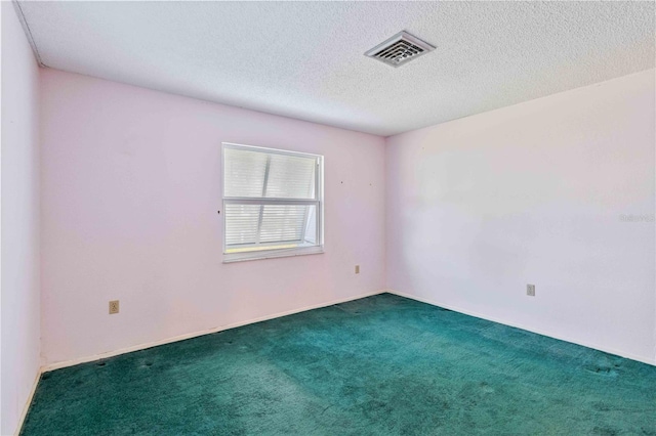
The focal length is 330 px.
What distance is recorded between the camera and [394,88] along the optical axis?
113 inches

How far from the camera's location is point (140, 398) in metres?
2.09

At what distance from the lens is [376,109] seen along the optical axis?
11.3 ft

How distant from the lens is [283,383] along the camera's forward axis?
90.7 inches

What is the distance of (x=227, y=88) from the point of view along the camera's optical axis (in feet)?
9.37

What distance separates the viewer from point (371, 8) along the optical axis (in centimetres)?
175

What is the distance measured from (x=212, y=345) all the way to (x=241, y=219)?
131 cm

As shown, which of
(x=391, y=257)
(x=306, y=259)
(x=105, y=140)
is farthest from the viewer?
(x=391, y=257)

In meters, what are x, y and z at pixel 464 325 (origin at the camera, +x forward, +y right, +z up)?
(3.43, 1.42, -1.12)

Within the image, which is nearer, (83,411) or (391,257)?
(83,411)

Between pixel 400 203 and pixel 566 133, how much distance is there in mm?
2065

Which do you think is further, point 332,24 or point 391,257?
point 391,257

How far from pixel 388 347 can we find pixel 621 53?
2797 mm

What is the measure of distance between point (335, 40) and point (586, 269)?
9.35 ft

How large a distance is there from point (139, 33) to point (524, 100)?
130 inches

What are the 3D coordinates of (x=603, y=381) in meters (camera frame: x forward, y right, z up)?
(2.30, 1.92, -1.14)

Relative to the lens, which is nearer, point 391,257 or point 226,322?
point 226,322

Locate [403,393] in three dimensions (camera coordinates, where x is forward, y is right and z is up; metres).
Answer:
(2.17, 0.49, -1.15)

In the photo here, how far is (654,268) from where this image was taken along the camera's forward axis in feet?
8.41

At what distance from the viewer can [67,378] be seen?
7.68ft

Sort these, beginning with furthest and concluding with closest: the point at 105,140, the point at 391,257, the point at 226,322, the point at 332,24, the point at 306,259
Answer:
the point at 391,257, the point at 306,259, the point at 226,322, the point at 105,140, the point at 332,24

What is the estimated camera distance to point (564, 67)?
2480mm

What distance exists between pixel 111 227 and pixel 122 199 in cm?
25
